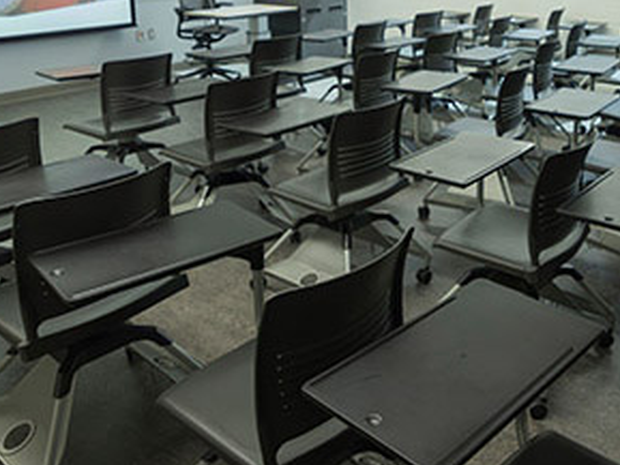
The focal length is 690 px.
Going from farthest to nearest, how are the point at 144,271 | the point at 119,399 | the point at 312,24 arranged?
the point at 312,24 > the point at 119,399 > the point at 144,271

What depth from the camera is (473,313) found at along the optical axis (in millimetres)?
1761

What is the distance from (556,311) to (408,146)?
12.1 feet

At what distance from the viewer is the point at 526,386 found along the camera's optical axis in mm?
1466

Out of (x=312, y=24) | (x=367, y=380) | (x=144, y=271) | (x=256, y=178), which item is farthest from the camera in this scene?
(x=312, y=24)

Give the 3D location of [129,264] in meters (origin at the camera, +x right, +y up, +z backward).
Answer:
(-0.51, -0.09, -2.16)

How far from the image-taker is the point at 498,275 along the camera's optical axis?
2899 millimetres

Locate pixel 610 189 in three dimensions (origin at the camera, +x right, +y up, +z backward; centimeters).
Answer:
(128, 18, -278)

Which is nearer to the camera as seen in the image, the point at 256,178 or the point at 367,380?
the point at 367,380

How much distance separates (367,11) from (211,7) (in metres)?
2.40

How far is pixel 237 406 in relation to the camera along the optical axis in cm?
189

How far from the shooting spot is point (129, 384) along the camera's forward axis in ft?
9.63

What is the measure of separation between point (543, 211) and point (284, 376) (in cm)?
143

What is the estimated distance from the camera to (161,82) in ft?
15.9

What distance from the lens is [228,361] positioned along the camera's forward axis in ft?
6.88

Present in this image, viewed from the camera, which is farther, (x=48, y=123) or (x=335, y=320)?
(x=48, y=123)

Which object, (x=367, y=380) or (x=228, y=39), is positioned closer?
(x=367, y=380)

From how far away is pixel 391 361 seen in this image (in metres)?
1.60

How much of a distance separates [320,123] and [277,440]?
2548mm

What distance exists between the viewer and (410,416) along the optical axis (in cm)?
140

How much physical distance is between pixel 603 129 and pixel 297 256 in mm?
2697

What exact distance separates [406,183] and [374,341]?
1.95 m

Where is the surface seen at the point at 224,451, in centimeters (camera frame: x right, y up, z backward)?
(-19, -52, -175)
